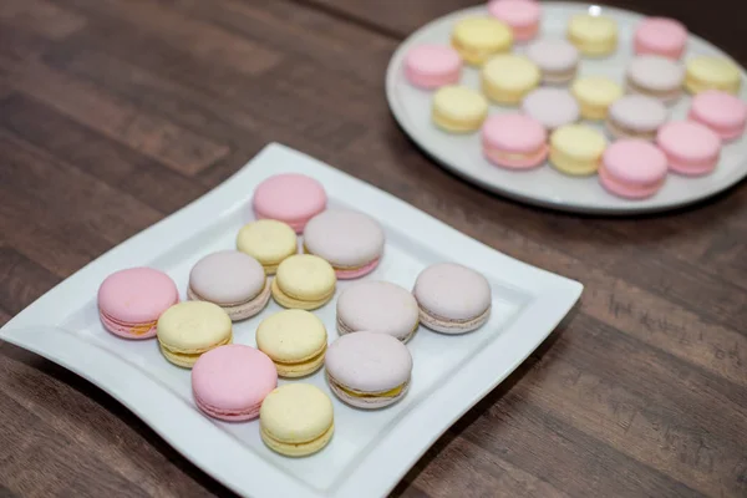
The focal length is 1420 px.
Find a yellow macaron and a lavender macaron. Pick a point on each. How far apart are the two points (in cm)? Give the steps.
Yellow macaron: pixel (192, 331), depth ≈ 76.1 cm
Lavender macaron: pixel (369, 370), depth ≈ 74.1 cm
Gap in the image plane ≈ 9.7 cm
Depth gap = 76.1 - 74.1 = 2.0 cm
Distance = √(gap in the image plane² + depth gap²) = √(9.7² + 2.0²) = 9.9 cm
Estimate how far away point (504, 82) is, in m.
0.962
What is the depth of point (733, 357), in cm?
80.7
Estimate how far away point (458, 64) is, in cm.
98.7
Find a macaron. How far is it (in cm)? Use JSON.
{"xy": [233, 382], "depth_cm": 73.6}
